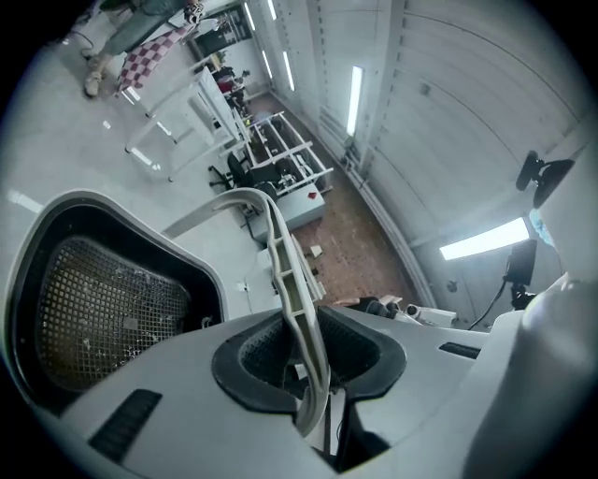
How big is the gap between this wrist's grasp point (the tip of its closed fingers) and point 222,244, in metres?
1.718

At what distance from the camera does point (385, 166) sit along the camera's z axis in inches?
88.37

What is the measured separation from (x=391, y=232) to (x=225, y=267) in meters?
2.805

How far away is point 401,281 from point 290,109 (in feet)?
20.725

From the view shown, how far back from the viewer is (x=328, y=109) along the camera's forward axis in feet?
8.715

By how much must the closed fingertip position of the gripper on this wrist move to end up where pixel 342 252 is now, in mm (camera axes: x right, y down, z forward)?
(842, 206, 2657)

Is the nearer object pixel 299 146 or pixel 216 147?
pixel 216 147

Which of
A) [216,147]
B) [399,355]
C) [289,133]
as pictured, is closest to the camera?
[399,355]

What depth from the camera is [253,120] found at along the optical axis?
356.8 centimetres

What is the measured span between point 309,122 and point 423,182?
3.943m

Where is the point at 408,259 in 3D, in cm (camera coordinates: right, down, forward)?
(199.4, 37.4, 221.0)

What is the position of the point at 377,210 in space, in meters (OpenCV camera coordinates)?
(1.528, -0.583, 2.580)

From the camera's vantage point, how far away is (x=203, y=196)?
4.897 ft

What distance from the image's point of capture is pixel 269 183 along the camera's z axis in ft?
8.077

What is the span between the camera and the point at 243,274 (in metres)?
1.715

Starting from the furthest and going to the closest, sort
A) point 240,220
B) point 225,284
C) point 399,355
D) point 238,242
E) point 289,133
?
point 289,133, point 240,220, point 238,242, point 225,284, point 399,355

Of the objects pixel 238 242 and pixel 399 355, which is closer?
pixel 399 355

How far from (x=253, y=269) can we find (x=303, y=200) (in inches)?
58.07

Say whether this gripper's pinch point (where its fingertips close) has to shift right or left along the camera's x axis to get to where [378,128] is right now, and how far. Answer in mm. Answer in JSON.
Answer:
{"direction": "right", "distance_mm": 1294}

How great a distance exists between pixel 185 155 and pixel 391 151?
120.38 inches

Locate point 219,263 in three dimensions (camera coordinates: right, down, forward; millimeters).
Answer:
(-843, 251, 1342)

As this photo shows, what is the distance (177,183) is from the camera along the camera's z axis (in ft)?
3.604

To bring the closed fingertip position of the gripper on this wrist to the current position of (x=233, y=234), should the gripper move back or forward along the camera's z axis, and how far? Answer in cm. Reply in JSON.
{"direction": "forward", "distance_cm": 179.2}

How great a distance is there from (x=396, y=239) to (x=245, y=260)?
264.6 centimetres

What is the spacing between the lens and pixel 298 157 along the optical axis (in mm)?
2856

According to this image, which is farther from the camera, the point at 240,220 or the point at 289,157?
the point at 289,157

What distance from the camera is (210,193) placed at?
1.694 m
